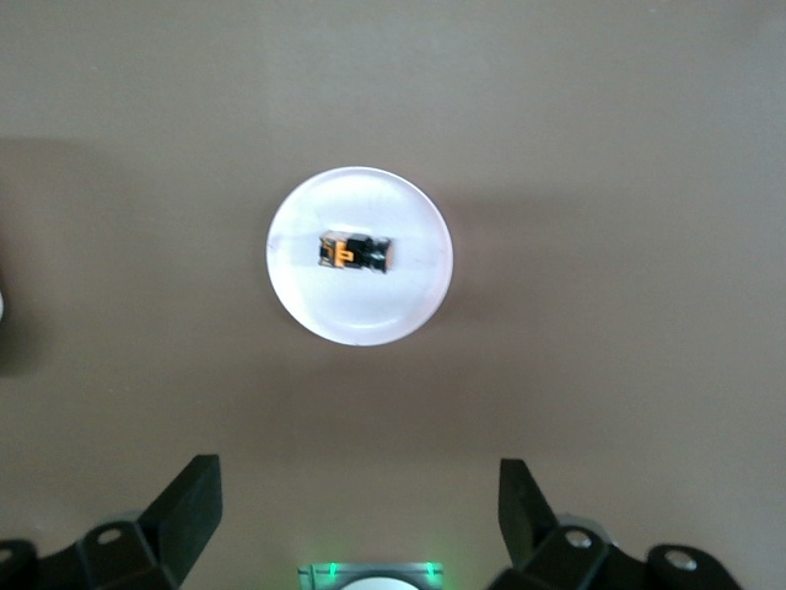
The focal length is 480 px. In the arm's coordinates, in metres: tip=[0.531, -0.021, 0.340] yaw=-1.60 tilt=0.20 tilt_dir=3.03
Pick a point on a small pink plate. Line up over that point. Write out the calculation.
Small pink plate: at (405, 307)
Where the gripper would land: (386, 259)
Offset right in the picture ≈ 0.019 m
Offset up in the picture ≈ -0.062 m
Picture right, in the arm's axes = (cos(yaw), sin(yaw)) = (cos(-1.60), sin(-1.60)) = (-0.029, -1.000)
Picture up, in the arm's axes = (-sin(yaw), cos(yaw)) = (1.000, -0.029)
Move = offset right · picture right + offset up · picture up = 0.019 · (-0.029, -1.000) + (-0.062) · (1.000, -0.029) = (-0.063, -0.017) m
Goal = tip + move = (0.531, -0.021) + (-0.063, -0.017) = (0.468, -0.038) m
Length of the move = √((-0.063)² + (-0.017)²) = 0.065 m
Lined up already (within 0.02 m)? 0.065 ≥ 0.02, so no
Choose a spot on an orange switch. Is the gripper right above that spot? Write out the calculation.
Orange switch: at (355, 252)
Where the gripper would land: (386, 259)
Offset right in the picture ≈ -0.030 m
Offset up in the picture ≈ 0.006 m
Picture right, in the arm's axes = (cos(yaw), sin(yaw)) = (cos(-1.60), sin(-1.60)) = (-0.029, -1.000)
Picture up, in the arm's axes = (-sin(yaw), cos(yaw)) = (1.000, -0.029)
Move = offset right · picture right + offset up · picture up = -0.030 · (-0.029, -1.000) + 0.006 · (1.000, -0.029) = (0.007, 0.030) m
Goal = tip + move = (0.531, -0.021) + (0.007, 0.030) = (0.538, 0.009) m
Length of the move = √(0.007² + 0.030²) = 0.031 m
Lined up (within 0.02 m)? 0.031 ≥ 0.02, so no
